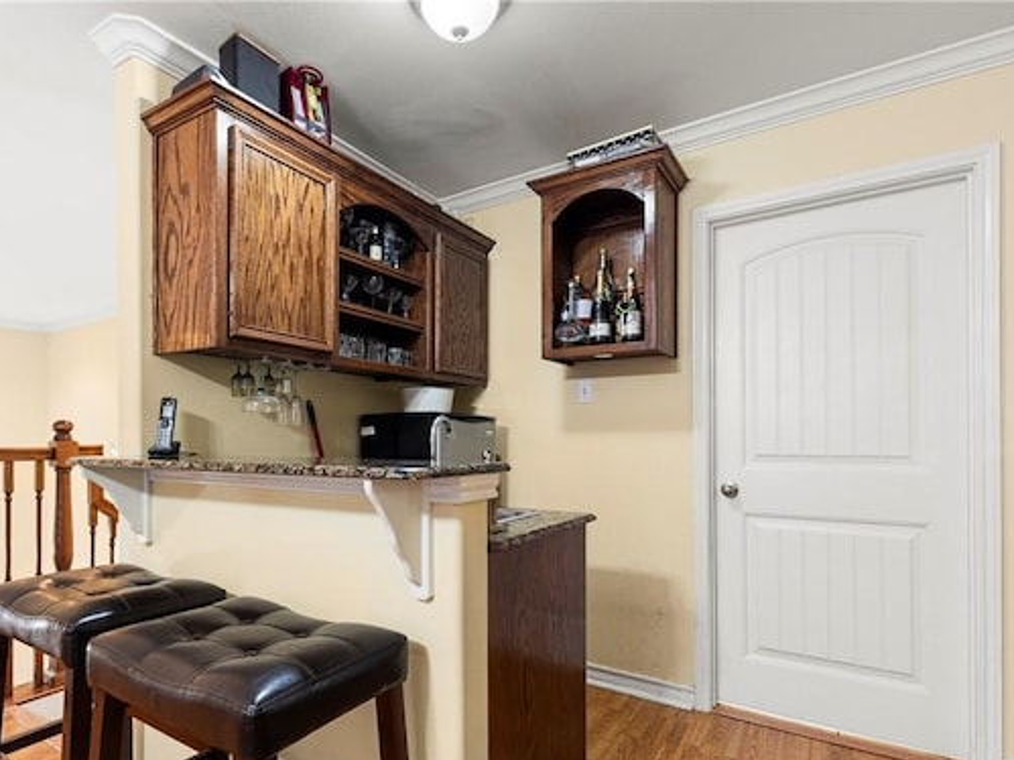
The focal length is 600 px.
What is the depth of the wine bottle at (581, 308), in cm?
250.8
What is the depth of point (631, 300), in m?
2.414
